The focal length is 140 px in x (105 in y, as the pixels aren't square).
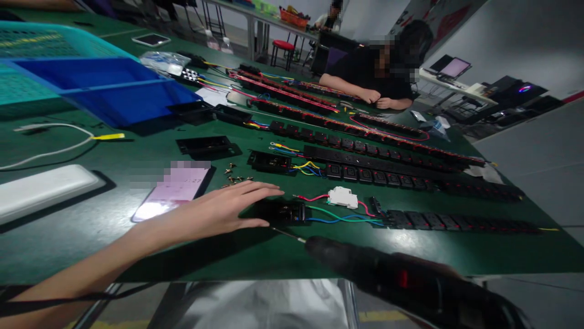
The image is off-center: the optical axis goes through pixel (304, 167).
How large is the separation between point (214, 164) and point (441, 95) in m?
7.99

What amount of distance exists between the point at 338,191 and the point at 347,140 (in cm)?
27.4

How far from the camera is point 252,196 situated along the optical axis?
0.20 meters

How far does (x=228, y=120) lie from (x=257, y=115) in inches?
5.25

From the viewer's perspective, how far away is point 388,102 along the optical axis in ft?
2.85

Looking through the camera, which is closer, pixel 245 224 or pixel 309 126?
pixel 245 224

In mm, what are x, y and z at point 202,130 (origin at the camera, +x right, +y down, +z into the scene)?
(-305, -145, 422)

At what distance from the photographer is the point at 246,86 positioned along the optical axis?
2.067 feet

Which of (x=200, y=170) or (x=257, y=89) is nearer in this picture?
(x=200, y=170)

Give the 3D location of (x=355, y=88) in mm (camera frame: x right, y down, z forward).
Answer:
(289, -599, 813)

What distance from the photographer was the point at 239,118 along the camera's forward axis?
476 mm

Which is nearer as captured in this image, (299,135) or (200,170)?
(200,170)

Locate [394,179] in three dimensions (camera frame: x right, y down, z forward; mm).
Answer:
(293, 54, 463)

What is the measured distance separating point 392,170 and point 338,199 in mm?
270

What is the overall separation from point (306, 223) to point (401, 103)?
1165mm

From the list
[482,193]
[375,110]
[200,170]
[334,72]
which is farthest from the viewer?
[334,72]

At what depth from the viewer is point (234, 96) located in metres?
0.57

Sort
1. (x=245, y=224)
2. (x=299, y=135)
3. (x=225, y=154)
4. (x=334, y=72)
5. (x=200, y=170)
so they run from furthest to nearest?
(x=334, y=72) > (x=299, y=135) > (x=225, y=154) > (x=200, y=170) > (x=245, y=224)

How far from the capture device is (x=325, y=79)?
83.4cm

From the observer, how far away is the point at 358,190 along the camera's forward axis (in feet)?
1.44

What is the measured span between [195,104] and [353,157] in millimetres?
573

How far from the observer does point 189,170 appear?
330mm

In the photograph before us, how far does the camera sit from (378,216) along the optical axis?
0.39 meters
